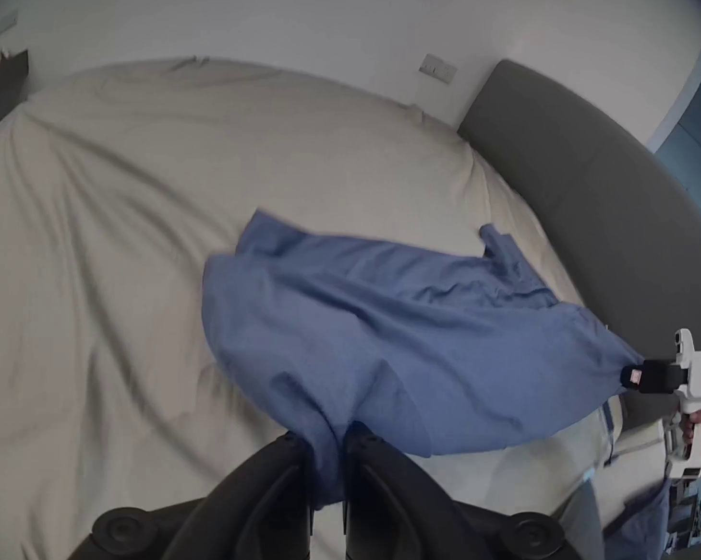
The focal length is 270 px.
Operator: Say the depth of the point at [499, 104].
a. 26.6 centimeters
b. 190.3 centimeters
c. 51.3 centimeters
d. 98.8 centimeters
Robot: d
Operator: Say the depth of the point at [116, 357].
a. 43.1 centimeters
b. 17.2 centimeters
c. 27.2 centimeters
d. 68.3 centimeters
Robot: b
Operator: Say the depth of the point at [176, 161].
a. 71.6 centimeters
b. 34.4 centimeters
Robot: b
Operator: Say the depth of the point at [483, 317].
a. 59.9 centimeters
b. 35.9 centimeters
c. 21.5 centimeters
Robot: b
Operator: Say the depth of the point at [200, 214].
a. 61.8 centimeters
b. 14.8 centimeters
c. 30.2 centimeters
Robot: c
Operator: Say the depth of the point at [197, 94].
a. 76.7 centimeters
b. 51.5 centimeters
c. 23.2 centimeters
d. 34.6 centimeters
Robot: b
